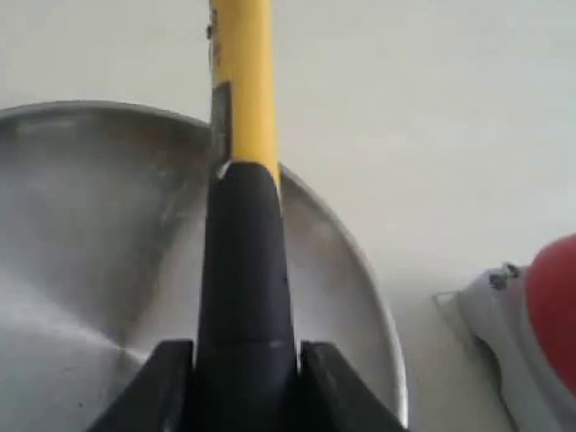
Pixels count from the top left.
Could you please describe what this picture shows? A long yellow and black object is seen above a round, shiny metal dish on a pale surface, with part of a rounded red object at the right edge.
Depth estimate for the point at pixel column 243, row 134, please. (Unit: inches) Maybe 4.8 inches.
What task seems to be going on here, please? Handling an object over a dish
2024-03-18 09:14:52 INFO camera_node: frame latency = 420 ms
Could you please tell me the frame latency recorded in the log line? 420 ms
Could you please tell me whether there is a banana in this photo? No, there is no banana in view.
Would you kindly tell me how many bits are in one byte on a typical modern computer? Eight bits
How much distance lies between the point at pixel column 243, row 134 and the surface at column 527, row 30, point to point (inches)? My estimate is 14.7 inches.
